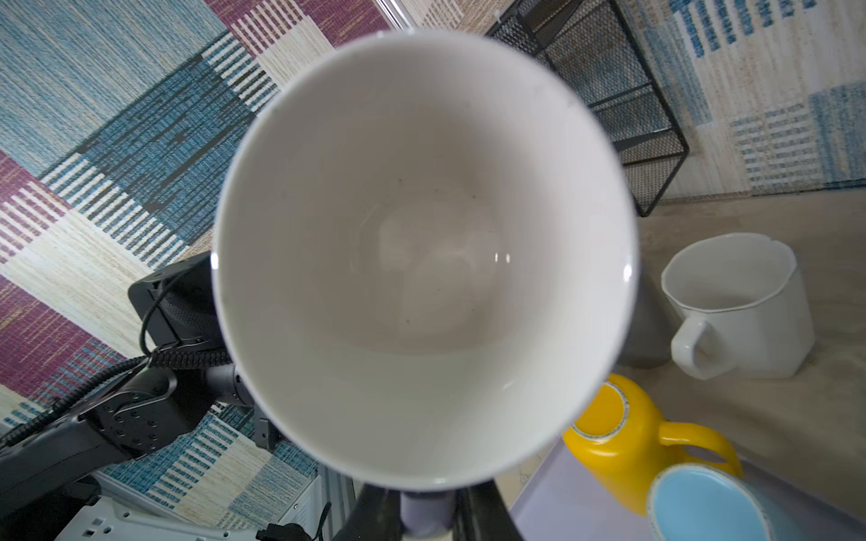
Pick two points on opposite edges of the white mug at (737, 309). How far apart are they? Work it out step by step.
Real span ≈ 12.1 cm
Opposite edges: (727, 234), (747, 376)
Span in the image = sqrt((747 - 727)^2 + (376 - 234)^2) = 143 px
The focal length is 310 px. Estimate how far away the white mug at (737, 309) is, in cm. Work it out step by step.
Distance = focal length * real span / span in the image = 310 * 12.1 / 143 = 26.2 cm
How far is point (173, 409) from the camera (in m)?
0.230
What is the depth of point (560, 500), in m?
0.324
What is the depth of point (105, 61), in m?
0.513
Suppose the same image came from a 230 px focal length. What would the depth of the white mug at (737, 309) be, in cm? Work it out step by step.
Distance = focal length * real span / span in the image = 230 * 12.1 / 143 = 19.5 cm
